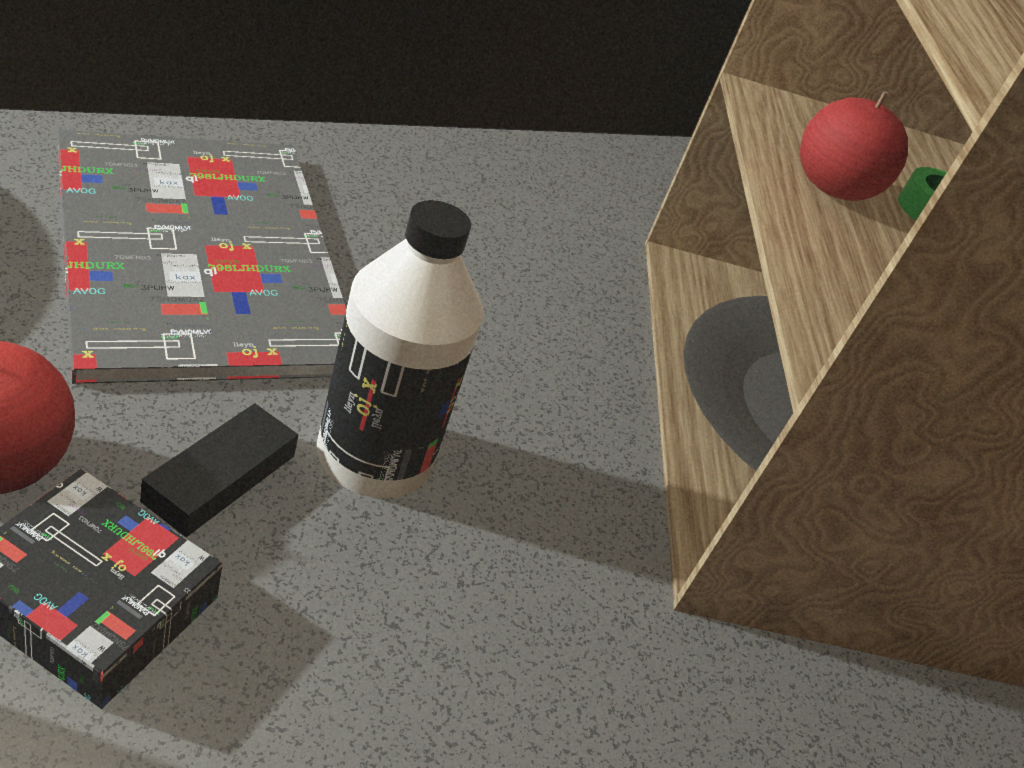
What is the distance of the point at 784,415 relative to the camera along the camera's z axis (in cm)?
73.1

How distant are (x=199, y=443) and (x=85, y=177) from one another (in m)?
0.256

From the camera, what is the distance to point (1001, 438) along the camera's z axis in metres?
0.490

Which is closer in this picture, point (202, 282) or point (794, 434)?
point (794, 434)

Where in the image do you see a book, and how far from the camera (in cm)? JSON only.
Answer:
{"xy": [193, 261], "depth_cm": 67.3}

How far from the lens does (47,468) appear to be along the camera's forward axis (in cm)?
50.9

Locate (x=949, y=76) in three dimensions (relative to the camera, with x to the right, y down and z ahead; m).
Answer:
(0.177, -0.124, 0.425)

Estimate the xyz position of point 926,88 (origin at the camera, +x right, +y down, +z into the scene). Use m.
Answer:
(0.300, -0.214, 0.759)

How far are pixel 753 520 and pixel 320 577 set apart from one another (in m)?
0.224

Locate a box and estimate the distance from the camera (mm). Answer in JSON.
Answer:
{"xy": [98, 585], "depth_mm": 468}

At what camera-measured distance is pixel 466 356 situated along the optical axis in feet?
1.776

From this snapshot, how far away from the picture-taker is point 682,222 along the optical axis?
0.844 metres

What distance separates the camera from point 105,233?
670 mm

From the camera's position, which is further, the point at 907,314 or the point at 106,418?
the point at 106,418

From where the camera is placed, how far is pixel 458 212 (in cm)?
51.3

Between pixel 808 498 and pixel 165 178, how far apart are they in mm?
483

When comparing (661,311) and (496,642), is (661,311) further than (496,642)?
Yes

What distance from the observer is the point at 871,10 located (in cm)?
72.4

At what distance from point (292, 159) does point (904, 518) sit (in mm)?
506
